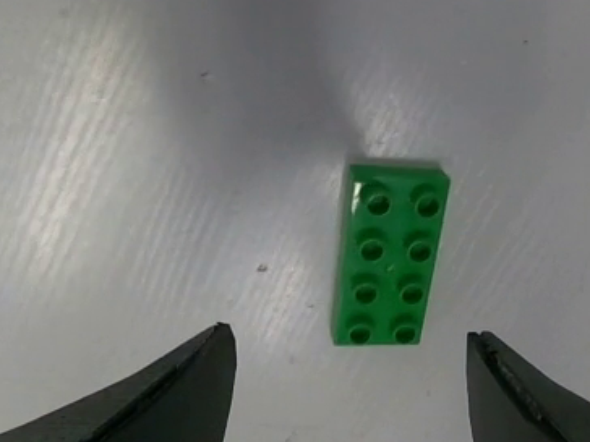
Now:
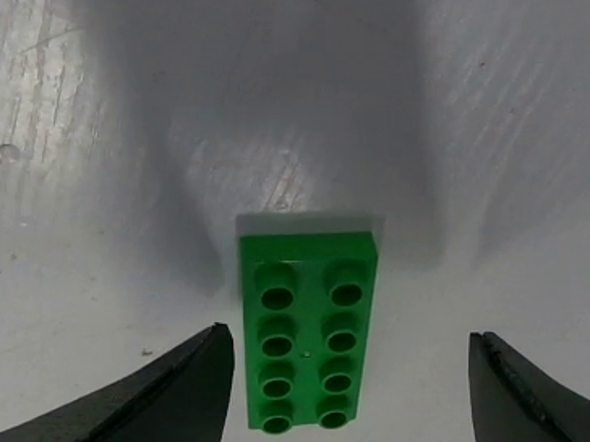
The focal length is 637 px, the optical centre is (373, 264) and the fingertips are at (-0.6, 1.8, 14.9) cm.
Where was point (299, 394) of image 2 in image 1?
[379, 307]
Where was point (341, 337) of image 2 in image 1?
[419, 248]
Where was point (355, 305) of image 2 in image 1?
[433, 217]
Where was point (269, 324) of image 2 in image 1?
[367, 231]
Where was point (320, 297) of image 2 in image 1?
[405, 213]
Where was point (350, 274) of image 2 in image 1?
[430, 192]
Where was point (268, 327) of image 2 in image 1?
[366, 233]
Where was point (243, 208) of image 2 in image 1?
[355, 140]
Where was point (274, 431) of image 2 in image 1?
[357, 342]
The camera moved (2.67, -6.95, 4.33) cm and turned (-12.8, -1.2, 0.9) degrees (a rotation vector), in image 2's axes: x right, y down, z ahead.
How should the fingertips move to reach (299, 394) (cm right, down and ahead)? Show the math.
Match in image 1: (379, 307)
Lens distortion: small
Without the rotation = (379, 307) rotated by (12.8, 1.2, -0.9) degrees = (392, 164)
Parallax in y = 164 - 394 = -230 px
Pixels from centre = 164 - 264 = -100 px
Depth = (focal length * move down - pixels from centre * move ahead) / parallax = (637 * (-6.95) - (-100) * 4.33) / (-230) = (-4427.15 - (-433)) / (-230) = -3994.15 / (-230) = 17.4 cm
Right of the camera = (x - centre x) * depth / focal length = (299 - 373) * 17.4 / 637 = -2.0 cm
Down from the camera = (y - centre y) * depth / focal length = (394 - 264) * 17.4 / 637 = 3.6 cm
Offset = (right, down, depth) - fingertips = (-2.0, 3.6, 17.4) - (-0.6, 1.8, 14.9) = (-1.4, 1.8, 2.5) cm
Between the fingers? no
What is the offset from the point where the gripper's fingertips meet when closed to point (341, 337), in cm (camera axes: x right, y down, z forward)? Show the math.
Match in image 1: (419, 248)
Lens distortion: small
Without the rotation = (419, 248) rotated by (12.8, 1.2, -0.9) degrees = (433, 101)
Parallax in y = 101 - 337 = -236 px
Pixels from centre = 101 - 264 = -163 px
Depth = (focal length * move down - pixels from centre * move ahead) / parallax = (637 * (-6.95) - (-163) * 4.33) / (-236) = (-4427.15 - (-705.79)) / (-236) = -3721.36 / (-236) = 15.8 cm
Right of the camera = (x - centre x) * depth / focal length = (341 - 373) * 15.8 / 637 = -0.8 cm
Down from the camera = (y - centre y) * depth / focal length = (337 - 264) * 15.8 / 637 = 1.8 cm
Offset = (right, down, depth) - fingertips = (-0.8, 1.8, 15.8) - (-0.6, 1.8, 14.9) = (-0.2, 0.0, 0.9) cm
Between the fingers? maybe
